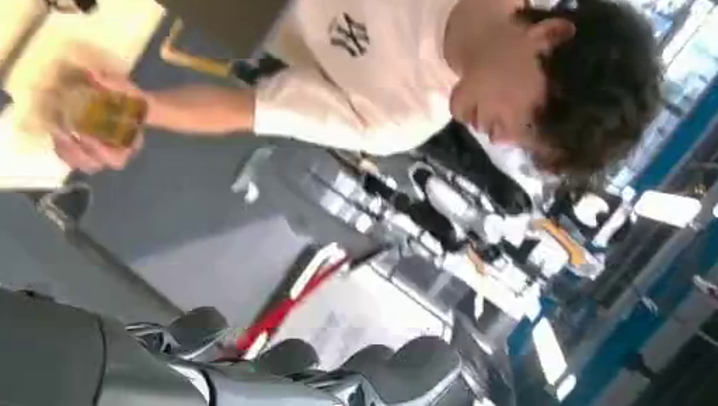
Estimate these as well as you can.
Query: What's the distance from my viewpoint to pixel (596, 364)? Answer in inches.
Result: The camera sees pixel (596, 364) at a depth of 167.1 in.
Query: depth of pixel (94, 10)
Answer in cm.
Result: The z-distance from the camera to pixel (94, 10) is 54.3 cm.
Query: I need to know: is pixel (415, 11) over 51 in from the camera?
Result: No
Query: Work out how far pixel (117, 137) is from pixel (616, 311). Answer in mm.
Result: The distance separating pixel (117, 137) and pixel (616, 311) is roughly 4298 mm.
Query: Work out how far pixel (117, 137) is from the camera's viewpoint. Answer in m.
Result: Pixel (117, 137) lies at roughly 0.619 m from the camera.
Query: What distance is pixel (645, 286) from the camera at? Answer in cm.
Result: From where the picture was taken, pixel (645, 286) is about 429.9 cm away.
